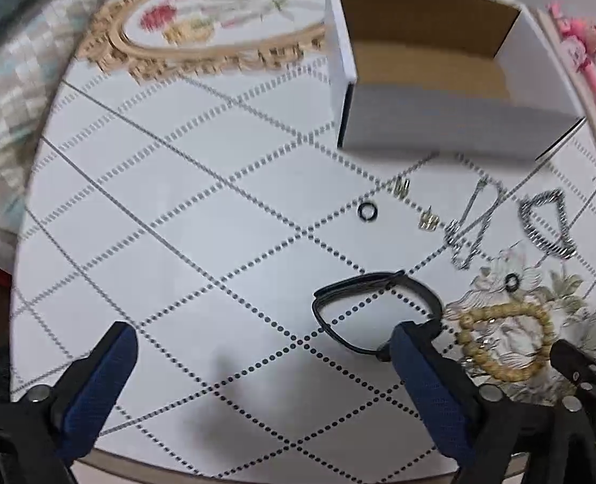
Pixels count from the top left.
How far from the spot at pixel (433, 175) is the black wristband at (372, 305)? About 4.0 inches
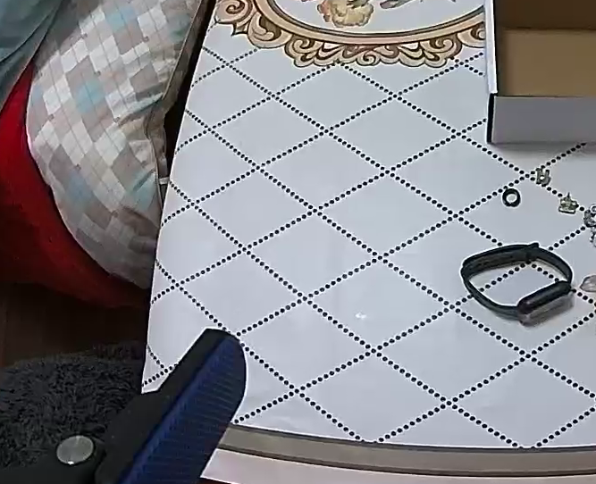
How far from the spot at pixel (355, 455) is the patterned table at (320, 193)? About 7.7 inches
